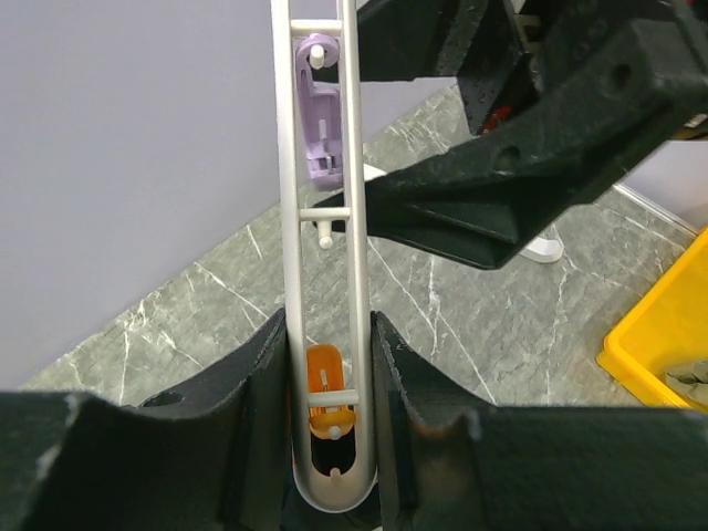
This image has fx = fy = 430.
Give me the direct distance from the spot at pixel (565, 343) to the spot at pixel (399, 96).
A: 296 millimetres
B: 469 millimetres
C: 744 millimetres
B
Give me the direct distance from the spot at pixel (283, 79) to the spot at pixel (252, 105).
A: 434 millimetres
B: 812 millimetres
A
Give me the direct distance from the spot at pixel (551, 361) to the spot at pixel (566, 250).
A: 277 millimetres
B: 181 millimetres
C: 118 millimetres
D: 77 millimetres
B
am i right that the spot at pixel (399, 96) is further from camera than the spot at pixel (565, 343)
A: Yes
B: No
A
Tell me by how much the spot at pixel (237, 342) is farther from the camera than the spot at pixel (283, 79).
A: 97 millimetres
B: 204 millimetres
C: 432 millimetres
C
